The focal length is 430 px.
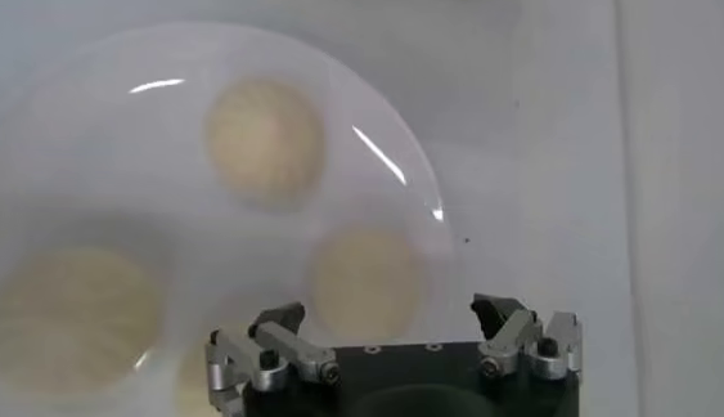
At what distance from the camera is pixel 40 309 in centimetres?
24.2

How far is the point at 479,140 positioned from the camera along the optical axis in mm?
402

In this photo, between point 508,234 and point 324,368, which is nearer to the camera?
point 324,368

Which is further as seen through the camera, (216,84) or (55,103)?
(216,84)

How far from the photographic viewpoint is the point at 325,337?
0.307 meters

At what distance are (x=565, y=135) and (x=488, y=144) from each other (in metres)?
0.106

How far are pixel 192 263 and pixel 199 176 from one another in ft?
0.191

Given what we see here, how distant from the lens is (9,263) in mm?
238

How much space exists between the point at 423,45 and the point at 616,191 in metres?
0.270

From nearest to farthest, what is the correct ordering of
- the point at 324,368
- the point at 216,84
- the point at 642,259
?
the point at 324,368
the point at 216,84
the point at 642,259

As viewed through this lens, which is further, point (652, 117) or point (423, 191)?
point (652, 117)

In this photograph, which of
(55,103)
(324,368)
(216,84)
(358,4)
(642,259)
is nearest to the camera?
(324,368)

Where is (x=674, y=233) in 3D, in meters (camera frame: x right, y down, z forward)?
(0.336, 0.027, 0.448)

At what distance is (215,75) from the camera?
0.974 feet

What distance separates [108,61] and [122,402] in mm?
210

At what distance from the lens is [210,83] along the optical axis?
0.296 m

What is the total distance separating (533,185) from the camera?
1.373 ft

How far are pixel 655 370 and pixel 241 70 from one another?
483mm

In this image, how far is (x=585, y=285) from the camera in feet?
1.391

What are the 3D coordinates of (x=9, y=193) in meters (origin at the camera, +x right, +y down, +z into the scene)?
(-0.200, -0.008, 0.240)

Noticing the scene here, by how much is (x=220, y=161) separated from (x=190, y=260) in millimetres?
70

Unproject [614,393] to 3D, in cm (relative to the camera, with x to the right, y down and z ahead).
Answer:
(25.1, 18.4, 41.5)

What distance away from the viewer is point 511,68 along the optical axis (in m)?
0.435
